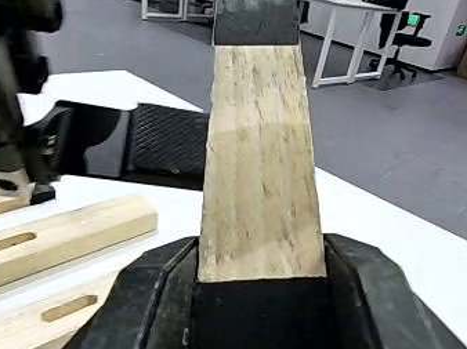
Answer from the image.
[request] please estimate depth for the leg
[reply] roughly 10.9 centimetres
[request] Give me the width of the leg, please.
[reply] roughly 2.8 centimetres
